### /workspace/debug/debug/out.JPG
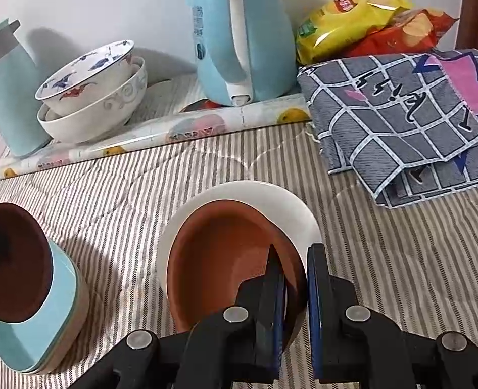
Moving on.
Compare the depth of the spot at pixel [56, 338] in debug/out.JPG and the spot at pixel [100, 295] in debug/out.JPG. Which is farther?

the spot at pixel [100, 295] in debug/out.JPG

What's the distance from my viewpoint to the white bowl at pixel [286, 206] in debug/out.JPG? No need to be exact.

24 centimeters

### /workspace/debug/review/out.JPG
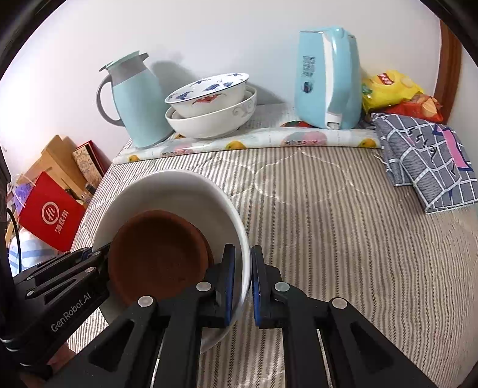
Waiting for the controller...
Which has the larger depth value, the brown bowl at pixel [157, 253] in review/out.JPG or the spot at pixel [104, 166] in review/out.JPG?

the spot at pixel [104, 166] in review/out.JPG

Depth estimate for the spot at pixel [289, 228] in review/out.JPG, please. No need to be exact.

23 centimeters

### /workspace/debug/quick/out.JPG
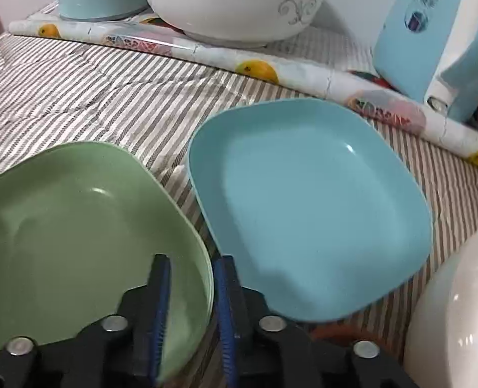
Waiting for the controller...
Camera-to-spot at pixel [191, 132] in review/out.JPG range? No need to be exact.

33 centimeters

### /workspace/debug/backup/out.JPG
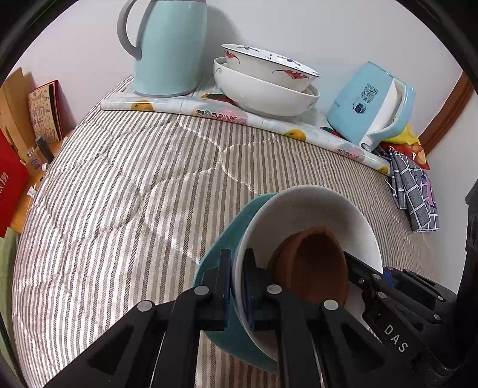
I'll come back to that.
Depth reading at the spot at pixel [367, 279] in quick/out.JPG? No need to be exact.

16 centimeters

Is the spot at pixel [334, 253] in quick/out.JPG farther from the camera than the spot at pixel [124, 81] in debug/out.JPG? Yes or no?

no

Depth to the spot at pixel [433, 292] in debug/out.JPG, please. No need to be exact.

21 centimeters

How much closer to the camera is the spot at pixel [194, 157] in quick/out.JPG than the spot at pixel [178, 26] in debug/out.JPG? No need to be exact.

30 centimeters

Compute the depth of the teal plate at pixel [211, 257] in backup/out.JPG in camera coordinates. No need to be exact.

12 centimeters

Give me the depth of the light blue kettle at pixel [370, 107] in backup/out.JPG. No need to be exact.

25 centimeters

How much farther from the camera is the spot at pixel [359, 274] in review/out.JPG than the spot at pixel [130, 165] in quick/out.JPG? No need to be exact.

2 centimeters

